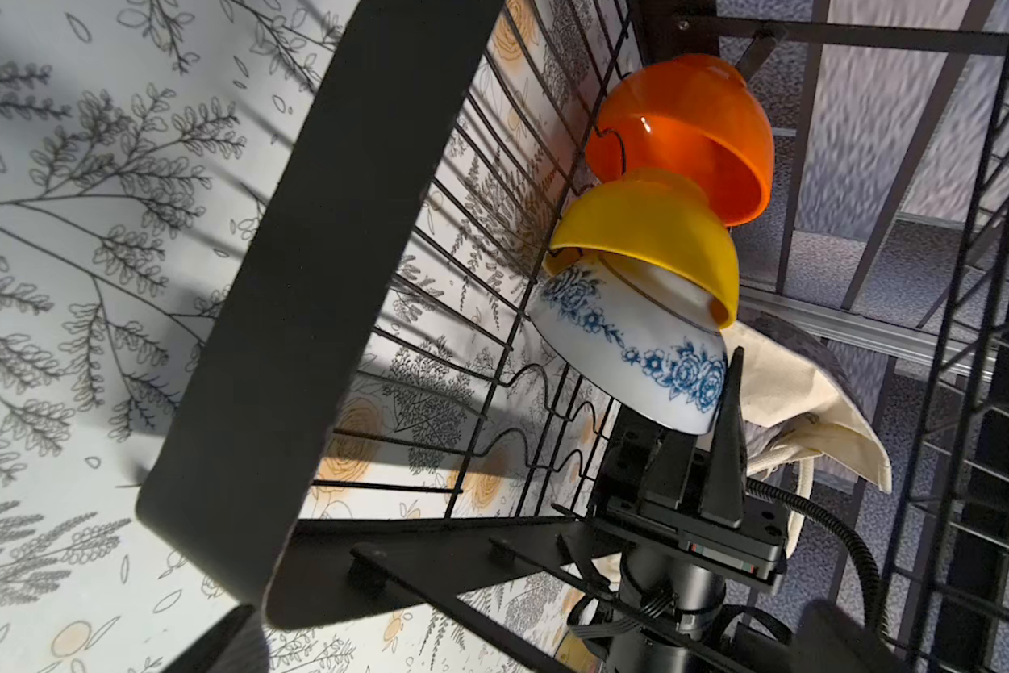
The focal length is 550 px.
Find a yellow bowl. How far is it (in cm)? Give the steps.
Location: (656, 238)
Edges: (579, 197), (738, 269)
Size in pixels = sqrt((738 - 579)^2 + (269 - 197)^2) = 175 px
Real size: about 8.6 cm
Distance = focal length * real size / size in pixels = 550 * 8.6 / 175 = 27.0 cm
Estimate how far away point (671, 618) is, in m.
0.28
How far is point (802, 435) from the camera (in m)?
0.61
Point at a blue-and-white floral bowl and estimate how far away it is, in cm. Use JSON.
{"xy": [640, 355], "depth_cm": 23.8}
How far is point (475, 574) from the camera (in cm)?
20.8
